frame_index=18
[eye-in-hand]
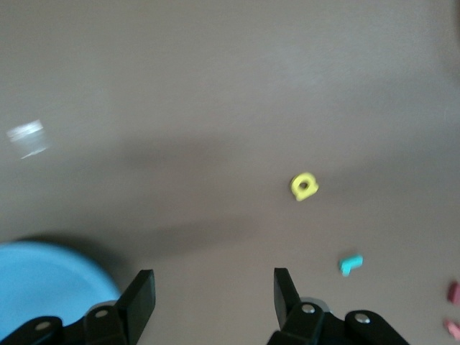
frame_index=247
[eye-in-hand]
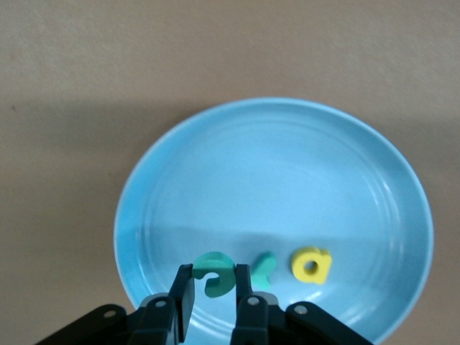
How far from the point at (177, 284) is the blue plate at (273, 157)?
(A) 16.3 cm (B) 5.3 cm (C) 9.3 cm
C
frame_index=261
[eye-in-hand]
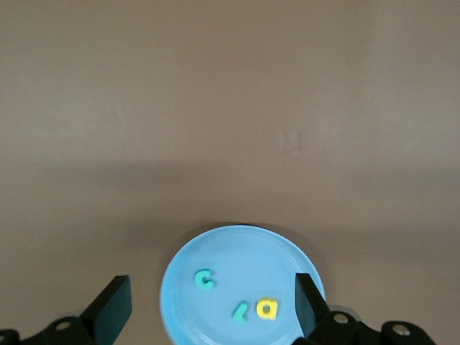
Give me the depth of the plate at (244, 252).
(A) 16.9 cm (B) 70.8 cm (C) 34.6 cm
C
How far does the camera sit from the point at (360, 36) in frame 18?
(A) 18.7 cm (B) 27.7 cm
B
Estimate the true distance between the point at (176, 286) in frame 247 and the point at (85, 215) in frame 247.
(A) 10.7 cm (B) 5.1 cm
A
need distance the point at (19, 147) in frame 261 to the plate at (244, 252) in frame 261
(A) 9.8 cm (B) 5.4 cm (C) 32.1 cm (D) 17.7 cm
C
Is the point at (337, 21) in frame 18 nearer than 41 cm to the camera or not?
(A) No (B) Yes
B
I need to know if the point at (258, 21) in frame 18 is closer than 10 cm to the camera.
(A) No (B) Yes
A
